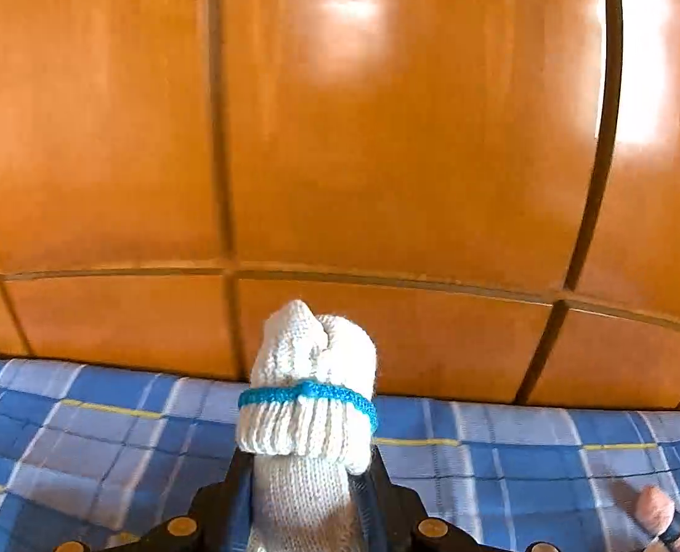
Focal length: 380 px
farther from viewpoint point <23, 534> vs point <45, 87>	point <45, 87>
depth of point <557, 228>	14.0 inches
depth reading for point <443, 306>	16.0 inches
